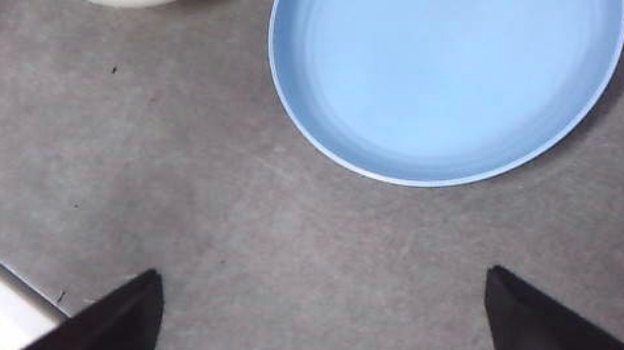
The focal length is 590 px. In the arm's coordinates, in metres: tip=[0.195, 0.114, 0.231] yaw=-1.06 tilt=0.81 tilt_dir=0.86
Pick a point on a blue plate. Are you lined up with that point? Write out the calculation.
Blue plate: pixel (449, 19)
Spot straight below the gripper: (459, 343)
Error right in the picture: about 0.010 m
Error up in the picture: about 0.182 m
Picture right, in the arm's axes = (cos(yaw), sin(yaw)) = (cos(-1.06), sin(-1.06)) = (0.489, -0.872)
Picture up, in the arm's axes = (-sin(yaw), cos(yaw)) = (0.872, 0.489)
Move = error right * picture right + error up * picture up = 0.010 * (0.489, -0.872) + 0.182 * (0.872, 0.489) = (0.164, 0.080) m
New position = tip + move = (0.195, 0.114) + (0.164, 0.080) = (0.359, 0.194) m
Distance to move = sqrt(0.164^2 + 0.080^2) = 0.182 m
Lined up (within 0.02 m)? 0.182 >= 0.02, so no
